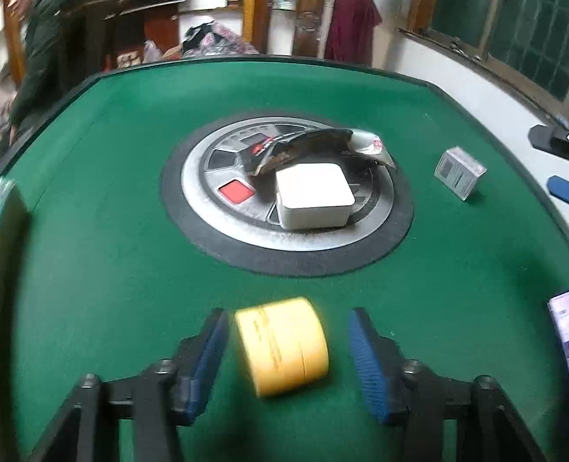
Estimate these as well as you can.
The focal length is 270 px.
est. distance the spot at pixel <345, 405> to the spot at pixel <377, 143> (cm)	19.0
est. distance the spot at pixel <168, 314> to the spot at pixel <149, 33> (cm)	222.7
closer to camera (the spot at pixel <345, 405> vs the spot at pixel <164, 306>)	spot at pixel <345, 405>
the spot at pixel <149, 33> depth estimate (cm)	144.1
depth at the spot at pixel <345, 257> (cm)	18.1
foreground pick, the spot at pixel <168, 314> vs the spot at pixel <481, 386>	spot at pixel <481, 386>
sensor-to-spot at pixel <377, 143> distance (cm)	20.5
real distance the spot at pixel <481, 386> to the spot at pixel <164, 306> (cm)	16.0
